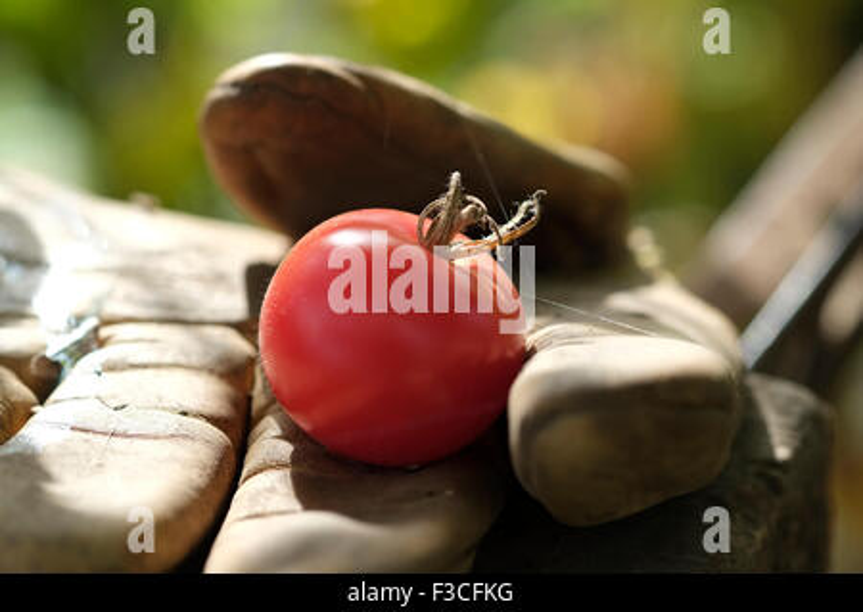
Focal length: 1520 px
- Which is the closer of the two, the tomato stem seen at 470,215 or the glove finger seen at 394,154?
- The tomato stem
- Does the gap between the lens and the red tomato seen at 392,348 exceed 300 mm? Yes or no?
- No
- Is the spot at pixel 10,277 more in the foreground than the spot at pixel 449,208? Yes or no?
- No
